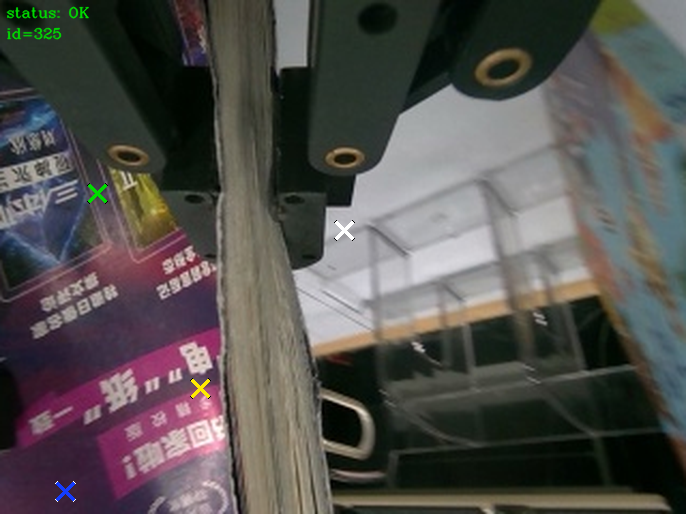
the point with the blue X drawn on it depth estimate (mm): 147
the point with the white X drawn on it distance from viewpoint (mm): 330
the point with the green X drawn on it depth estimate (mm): 141
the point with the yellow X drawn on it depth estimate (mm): 158
